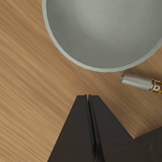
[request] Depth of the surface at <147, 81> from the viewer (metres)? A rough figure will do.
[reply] The surface at <147, 81> sits about 0.14 metres away.
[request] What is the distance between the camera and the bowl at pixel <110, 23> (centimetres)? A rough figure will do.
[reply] It's 12 centimetres away.
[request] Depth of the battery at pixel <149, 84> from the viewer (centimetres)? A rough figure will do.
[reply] 14 centimetres or so.
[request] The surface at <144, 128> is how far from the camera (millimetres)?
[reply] 174 millimetres or so.
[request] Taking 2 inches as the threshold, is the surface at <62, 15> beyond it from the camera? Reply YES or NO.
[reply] YES
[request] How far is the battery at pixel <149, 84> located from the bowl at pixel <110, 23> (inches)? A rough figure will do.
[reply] About 2 inches, straight-line.
